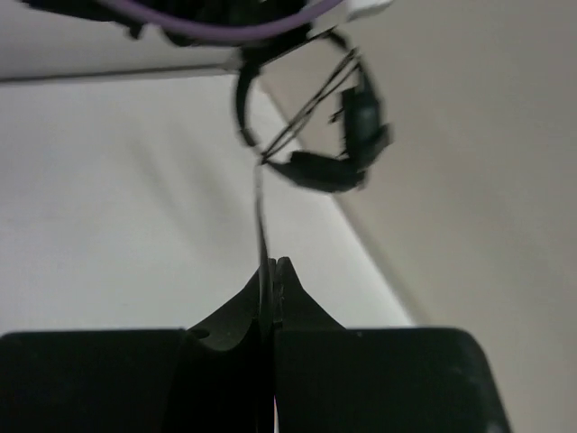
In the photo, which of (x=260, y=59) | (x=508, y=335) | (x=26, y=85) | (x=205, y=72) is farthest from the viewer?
(x=205, y=72)

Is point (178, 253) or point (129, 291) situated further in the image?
point (178, 253)

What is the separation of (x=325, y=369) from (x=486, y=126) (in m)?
0.598

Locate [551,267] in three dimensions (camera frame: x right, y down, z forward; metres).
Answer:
(0.383, 0.071, 0.517)

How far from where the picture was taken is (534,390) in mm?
593

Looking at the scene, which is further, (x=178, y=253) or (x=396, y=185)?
(x=396, y=185)

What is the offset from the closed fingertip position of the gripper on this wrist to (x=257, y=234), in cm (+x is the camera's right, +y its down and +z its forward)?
(-5.8, 1.0, 53.9)

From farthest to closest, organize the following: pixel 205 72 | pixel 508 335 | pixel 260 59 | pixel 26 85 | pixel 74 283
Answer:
pixel 205 72 > pixel 26 85 > pixel 508 335 > pixel 74 283 > pixel 260 59

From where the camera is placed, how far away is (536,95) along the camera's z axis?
47.1cm

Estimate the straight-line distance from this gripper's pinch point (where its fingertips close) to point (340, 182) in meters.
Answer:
0.277

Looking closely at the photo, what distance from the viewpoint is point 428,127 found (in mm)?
602

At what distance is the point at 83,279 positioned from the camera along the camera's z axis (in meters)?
0.530

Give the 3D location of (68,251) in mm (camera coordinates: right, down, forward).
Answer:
(-340, 49, 540)

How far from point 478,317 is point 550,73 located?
40.5cm

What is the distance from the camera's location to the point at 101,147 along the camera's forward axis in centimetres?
64.8

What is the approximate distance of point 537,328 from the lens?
1.831 feet

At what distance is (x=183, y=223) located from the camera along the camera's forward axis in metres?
0.639

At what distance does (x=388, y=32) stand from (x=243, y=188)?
38.8 cm

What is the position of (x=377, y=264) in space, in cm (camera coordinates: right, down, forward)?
(18.9, 9.9, 77.2)

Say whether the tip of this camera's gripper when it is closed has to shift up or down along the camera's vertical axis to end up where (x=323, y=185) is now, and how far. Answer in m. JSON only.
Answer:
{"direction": "up", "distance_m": 0.058}

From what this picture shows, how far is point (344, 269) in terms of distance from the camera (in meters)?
0.731

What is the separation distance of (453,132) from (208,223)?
1.471ft

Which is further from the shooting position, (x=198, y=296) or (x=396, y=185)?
(x=396, y=185)

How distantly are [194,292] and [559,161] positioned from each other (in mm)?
567

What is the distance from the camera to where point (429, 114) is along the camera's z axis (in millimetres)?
593

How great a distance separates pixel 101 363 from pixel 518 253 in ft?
2.087

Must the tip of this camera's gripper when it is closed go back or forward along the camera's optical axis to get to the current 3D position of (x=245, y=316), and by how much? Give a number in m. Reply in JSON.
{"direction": "back", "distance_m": 0.063}
